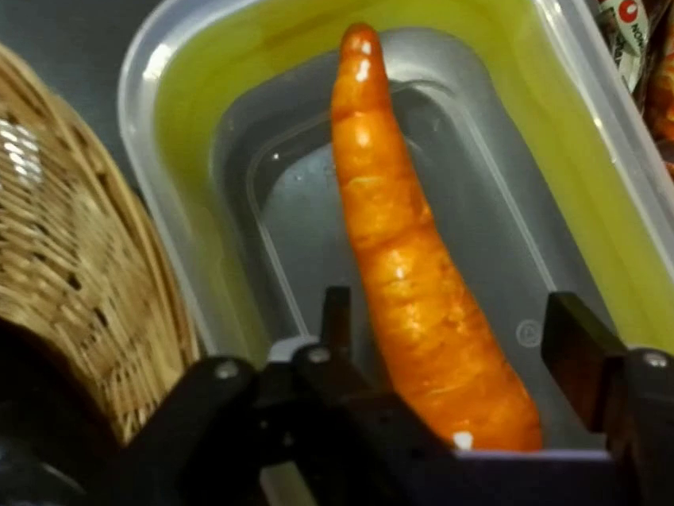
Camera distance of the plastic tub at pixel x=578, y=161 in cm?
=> Around 16.8 cm
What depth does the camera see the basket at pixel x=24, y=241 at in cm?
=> Around 17.8 cm
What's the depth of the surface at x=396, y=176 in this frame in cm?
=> Around 17.0 cm
